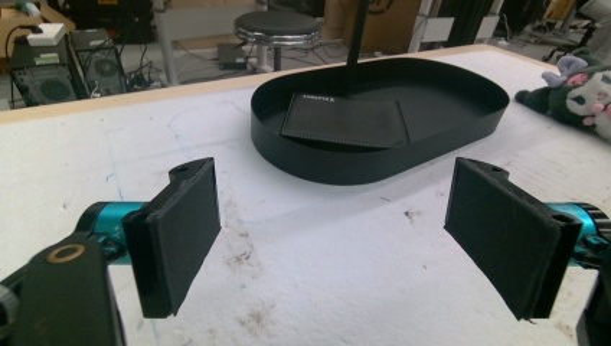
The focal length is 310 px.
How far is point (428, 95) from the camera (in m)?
0.396
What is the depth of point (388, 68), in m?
0.402
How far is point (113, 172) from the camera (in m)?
0.236
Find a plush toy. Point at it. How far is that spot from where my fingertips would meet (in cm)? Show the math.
Where the fingertips would meet: pixel (332, 193), depth: about 11.4 cm
Plush toy: pixel (574, 100), depth: about 34.4 cm
Ahead = object depth - fingertip depth = 34.4 - 11.4 = 23.0 cm
Right of the fingertips: about 28.8 cm
Down from the fingertips: about -8.8 cm
Total distance = sqrt(ahead^2 + right^2 + down^2) = sqrt(23.0^2 + 28.8^2 + (-8.8)^2) = 37.9 cm
